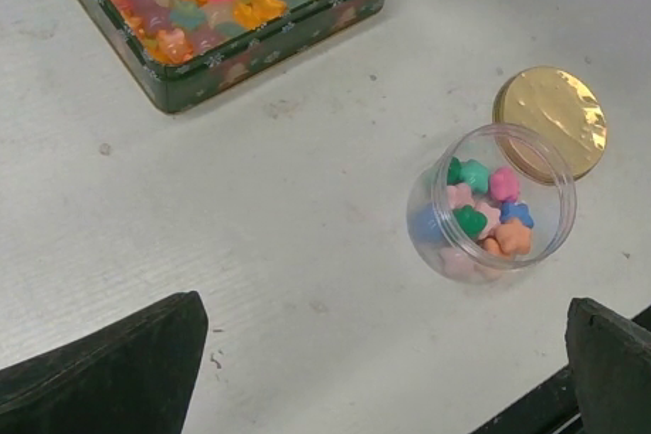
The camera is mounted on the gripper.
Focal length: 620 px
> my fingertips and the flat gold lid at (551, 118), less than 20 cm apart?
no
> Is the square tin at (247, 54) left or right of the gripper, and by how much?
8.4 cm to the left
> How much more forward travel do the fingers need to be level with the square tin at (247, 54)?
21.0 cm
